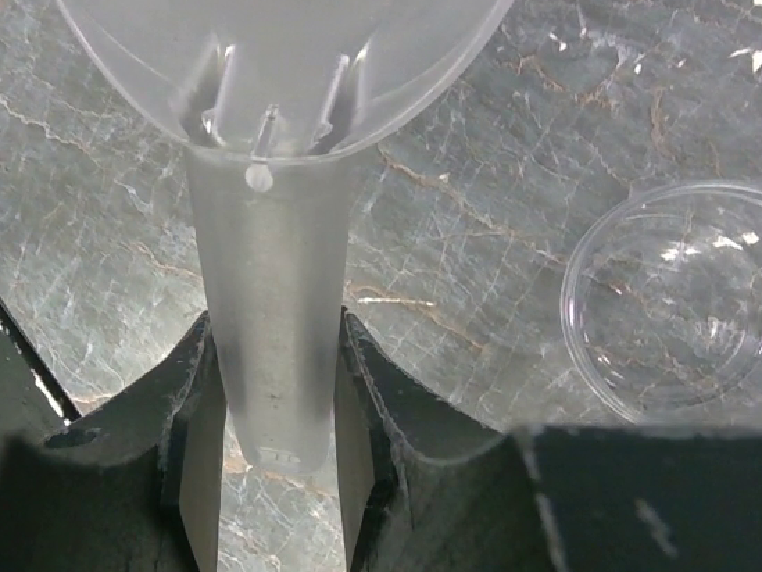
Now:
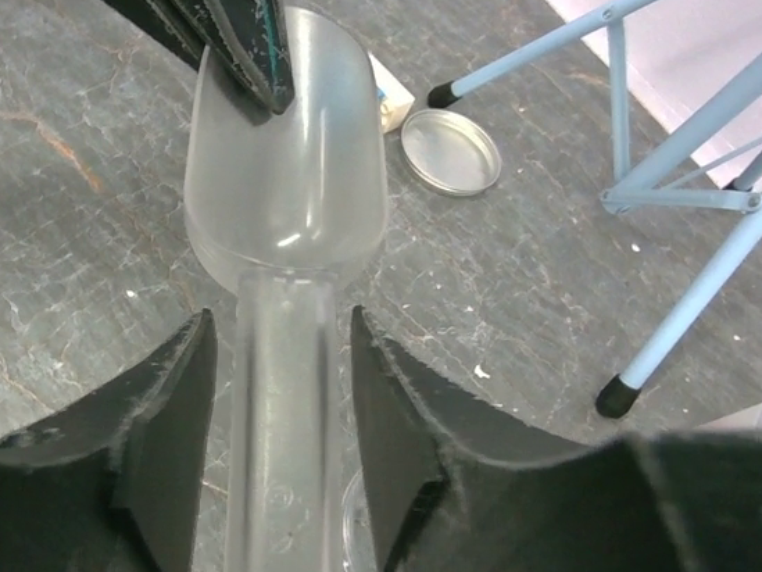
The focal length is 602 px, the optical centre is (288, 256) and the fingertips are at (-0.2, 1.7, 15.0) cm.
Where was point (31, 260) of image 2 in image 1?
[122, 131]
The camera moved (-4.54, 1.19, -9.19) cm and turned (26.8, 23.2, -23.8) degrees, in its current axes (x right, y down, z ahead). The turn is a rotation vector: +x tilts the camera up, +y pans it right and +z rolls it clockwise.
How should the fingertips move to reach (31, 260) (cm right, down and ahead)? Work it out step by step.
Same point in image 1: (122, 131)
Lens distortion: small
Without the rotation = (122, 131) rotated by (-26.8, -23.2, 23.8) degrees = (-162, 290)
Disparity in x = -162 - 31 = -193 px
Pixels from centre = -162 - 288 = -450 px
Depth = (focal length * move right - pixels from centre * move ahead) / disparity = (602 * (-4.54) - (-450) * (-9.19)) / (-193) = (-2733.08 - 4135.5) / (-193) = -6868.58 / (-193) = 35.6 cm
Right of the camera = (x - centre x) * depth / focal length = (31 - 288) * 35.6 / 602 = -15.2 cm
Down from the camera = (y - centre y) * depth / focal length = (260 - 256) * 35.6 / 602 = 0.2 cm
Offset = (right, down, depth) - fingertips = (-15.2, 0.2, 35.6) - (-0.2, 1.7, 15.0) = (-15.0, -1.5, 20.6) cm
Between the fingers? no
